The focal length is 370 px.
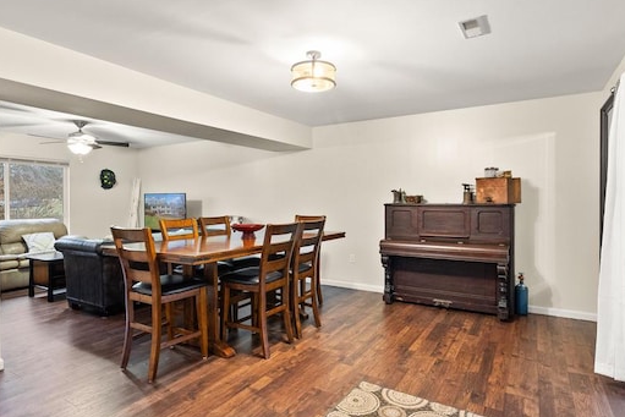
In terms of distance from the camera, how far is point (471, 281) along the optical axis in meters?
4.00

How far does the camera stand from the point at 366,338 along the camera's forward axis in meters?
3.28

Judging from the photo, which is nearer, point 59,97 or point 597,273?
point 59,97

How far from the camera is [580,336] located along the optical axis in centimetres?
333

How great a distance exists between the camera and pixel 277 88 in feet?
11.5

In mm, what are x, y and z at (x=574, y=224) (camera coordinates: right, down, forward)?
(2658, 159, 3836)

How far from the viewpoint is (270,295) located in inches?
159

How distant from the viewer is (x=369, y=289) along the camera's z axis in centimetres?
497

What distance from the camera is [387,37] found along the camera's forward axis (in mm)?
2454

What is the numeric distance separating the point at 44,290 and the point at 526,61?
6.16 metres

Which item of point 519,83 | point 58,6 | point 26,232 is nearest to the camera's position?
point 58,6

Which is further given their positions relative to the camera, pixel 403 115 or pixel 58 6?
pixel 403 115

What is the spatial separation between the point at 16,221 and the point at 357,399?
585cm

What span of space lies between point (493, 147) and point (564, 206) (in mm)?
926

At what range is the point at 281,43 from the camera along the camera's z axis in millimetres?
2512

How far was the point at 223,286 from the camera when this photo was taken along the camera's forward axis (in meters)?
3.14

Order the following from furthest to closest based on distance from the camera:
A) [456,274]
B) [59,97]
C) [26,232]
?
[26,232], [456,274], [59,97]

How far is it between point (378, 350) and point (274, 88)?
8.14 feet

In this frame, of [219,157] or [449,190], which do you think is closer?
[449,190]

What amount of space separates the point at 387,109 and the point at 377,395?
10.3 ft

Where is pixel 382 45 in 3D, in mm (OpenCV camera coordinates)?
(484, -1132, 2592)

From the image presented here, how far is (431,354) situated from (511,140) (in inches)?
100

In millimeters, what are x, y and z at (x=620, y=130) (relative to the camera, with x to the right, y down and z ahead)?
(1926, -491, 2356)
